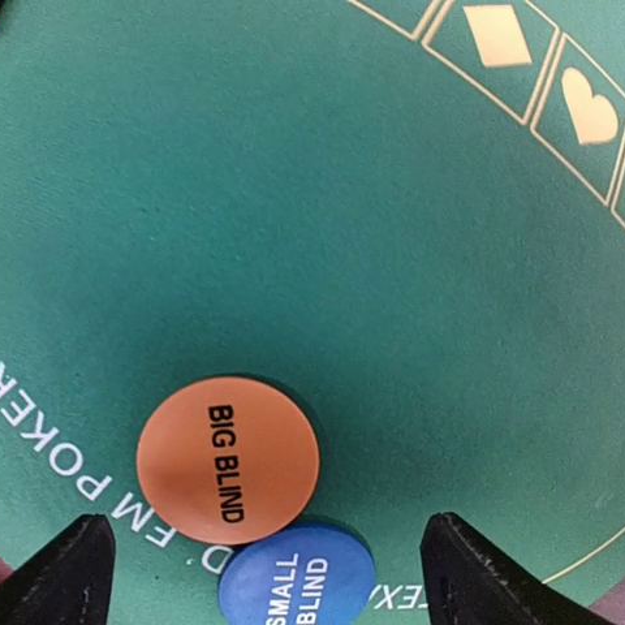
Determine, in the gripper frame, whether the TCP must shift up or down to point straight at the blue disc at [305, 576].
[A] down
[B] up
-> A
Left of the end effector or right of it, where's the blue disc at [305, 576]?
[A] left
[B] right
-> B
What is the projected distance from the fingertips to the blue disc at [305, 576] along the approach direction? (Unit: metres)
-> 0.012 m.
